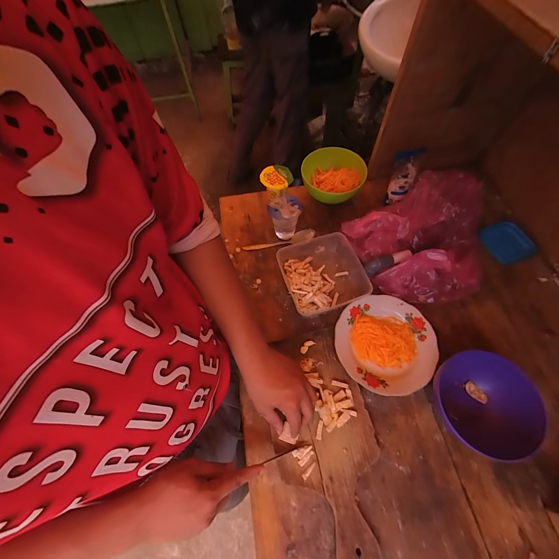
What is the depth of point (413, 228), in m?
0.468
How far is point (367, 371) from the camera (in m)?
0.492
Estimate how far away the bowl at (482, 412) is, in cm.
44.1
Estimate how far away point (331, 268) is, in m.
0.550
